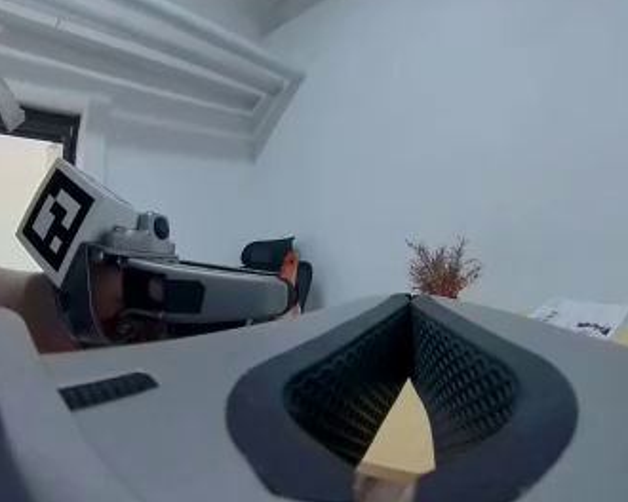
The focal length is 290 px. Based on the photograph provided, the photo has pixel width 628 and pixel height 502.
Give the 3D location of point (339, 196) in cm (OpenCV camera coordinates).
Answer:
(12.7, -27.9, 151.2)

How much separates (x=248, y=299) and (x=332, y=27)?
177.6 cm

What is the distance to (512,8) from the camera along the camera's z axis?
73.2cm

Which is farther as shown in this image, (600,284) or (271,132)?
(271,132)

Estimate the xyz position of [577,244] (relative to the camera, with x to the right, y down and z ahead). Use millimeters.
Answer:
(971, 44, 809)

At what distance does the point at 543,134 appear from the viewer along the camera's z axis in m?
0.80

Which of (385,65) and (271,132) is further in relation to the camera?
(271,132)

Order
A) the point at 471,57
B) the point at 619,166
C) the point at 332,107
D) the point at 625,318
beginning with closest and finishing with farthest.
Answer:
the point at 625,318 → the point at 619,166 → the point at 471,57 → the point at 332,107

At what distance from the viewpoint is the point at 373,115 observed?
1.30 metres

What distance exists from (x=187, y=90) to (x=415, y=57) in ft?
4.53

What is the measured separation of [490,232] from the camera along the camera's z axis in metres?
1.04

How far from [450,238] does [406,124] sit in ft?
1.87

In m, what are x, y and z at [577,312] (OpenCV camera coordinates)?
(0.681, 0.226, 0.592)

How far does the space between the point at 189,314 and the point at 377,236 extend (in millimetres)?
1270

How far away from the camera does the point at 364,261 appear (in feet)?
4.84

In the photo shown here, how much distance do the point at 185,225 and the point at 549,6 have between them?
2.17 m

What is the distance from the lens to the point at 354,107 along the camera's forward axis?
53.69 inches

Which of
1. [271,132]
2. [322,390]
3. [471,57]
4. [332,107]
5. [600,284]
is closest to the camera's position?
[322,390]

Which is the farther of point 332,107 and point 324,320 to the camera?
point 332,107

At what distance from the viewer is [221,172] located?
185.3cm

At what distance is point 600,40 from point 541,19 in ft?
0.92

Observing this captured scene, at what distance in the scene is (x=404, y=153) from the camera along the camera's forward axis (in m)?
1.23

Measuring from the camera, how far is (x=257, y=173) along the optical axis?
6.339ft
